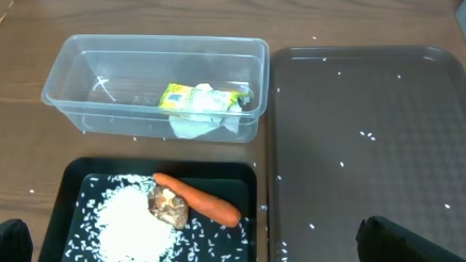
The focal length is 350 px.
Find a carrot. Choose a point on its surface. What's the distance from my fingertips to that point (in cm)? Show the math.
Where the fingertips would meet: pixel (192, 235), depth ~ 9.5 cm
Carrot: pixel (206, 203), depth ~ 45.6 cm
Forward = object depth - fingertip depth = 45.6 - 9.5 = 36.1 cm
Right of the fingertips ~ 1.5 cm
Down from the fingertips ~ 8.6 cm
Straight-line distance = sqrt(forward**2 + right**2 + down**2) = sqrt(36.1**2 + 1.5**2 + 8.6**2) = 37.1 cm
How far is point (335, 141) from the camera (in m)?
0.51
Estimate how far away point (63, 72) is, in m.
0.54
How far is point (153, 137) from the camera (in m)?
0.55
